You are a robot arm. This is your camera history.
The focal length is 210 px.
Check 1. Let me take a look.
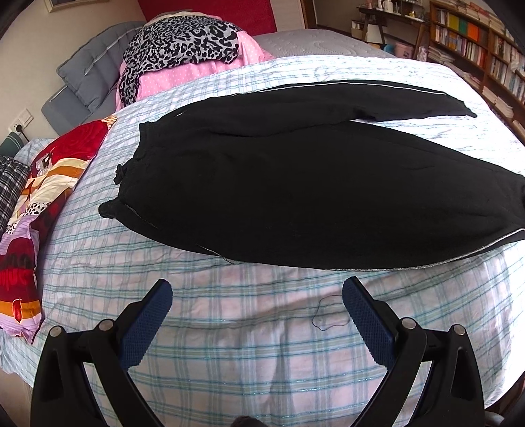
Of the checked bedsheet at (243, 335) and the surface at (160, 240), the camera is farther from the surface at (160, 240).
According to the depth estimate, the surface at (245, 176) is 27.6 cm from the camera.
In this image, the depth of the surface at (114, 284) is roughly 22.2 cm.
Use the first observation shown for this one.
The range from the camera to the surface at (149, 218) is 24.7 cm.
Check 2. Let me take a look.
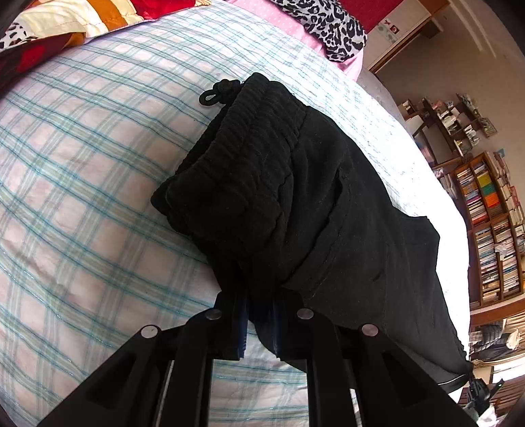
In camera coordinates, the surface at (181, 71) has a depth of 17.1 cm.
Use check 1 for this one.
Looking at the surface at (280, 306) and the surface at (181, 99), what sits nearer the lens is the surface at (280, 306).
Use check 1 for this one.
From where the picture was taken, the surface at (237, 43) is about 69.9 cm away.
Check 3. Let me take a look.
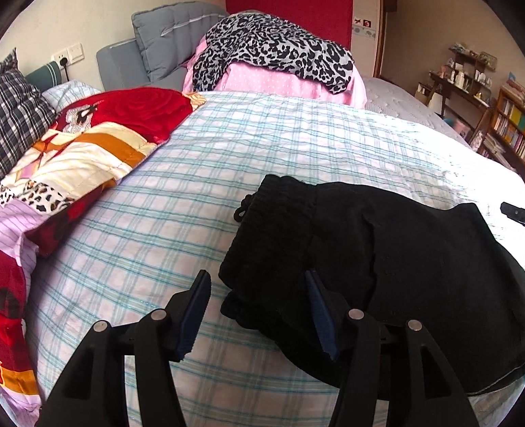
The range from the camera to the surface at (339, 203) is 17.7 cm.
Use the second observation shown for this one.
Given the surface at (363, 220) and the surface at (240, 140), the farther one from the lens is the surface at (363, 220).
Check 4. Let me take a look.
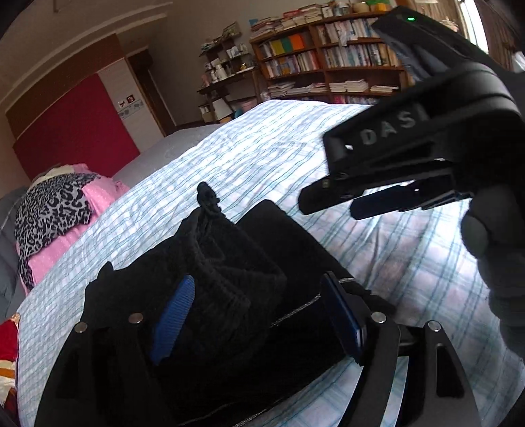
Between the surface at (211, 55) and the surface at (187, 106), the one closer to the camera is the surface at (211, 55).
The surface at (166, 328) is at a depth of 7.1 cm.
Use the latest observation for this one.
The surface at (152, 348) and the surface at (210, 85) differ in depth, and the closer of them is the surface at (152, 348).
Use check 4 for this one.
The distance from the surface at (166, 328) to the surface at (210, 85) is 337.3 cm.
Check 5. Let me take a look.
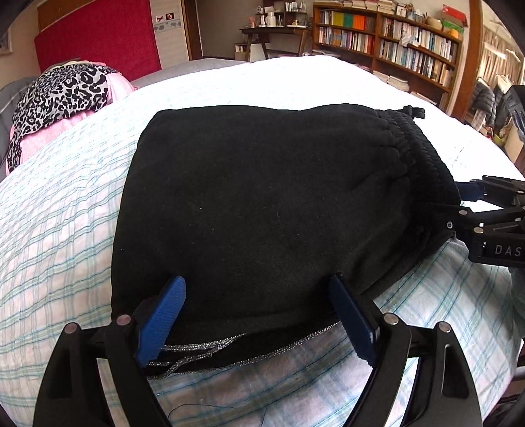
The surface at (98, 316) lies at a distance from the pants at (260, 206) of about 15.1 cm.
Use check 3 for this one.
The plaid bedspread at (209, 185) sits 26.0 cm from the camera.
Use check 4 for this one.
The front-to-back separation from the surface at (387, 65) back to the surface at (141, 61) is 227.8 cm.
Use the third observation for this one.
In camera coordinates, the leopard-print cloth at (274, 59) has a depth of 63.5 cm.
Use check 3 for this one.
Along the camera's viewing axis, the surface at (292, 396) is 11.2 cm out.
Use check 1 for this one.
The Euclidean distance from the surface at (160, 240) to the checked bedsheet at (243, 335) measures 15.0 cm.
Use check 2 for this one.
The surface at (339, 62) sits 63.3 cm from the camera.
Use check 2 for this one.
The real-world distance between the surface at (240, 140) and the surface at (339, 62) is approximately 83.3 cm.
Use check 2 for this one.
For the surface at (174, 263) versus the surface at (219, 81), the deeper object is the surface at (219, 81).
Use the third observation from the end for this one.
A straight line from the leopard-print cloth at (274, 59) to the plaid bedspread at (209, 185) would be 67.4 cm long.
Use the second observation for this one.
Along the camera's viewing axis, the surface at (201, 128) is 15.9 cm out.
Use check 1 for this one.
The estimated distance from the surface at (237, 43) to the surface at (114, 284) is 98.3 cm.
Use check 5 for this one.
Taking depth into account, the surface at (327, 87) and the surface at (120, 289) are 53.1 cm apart.
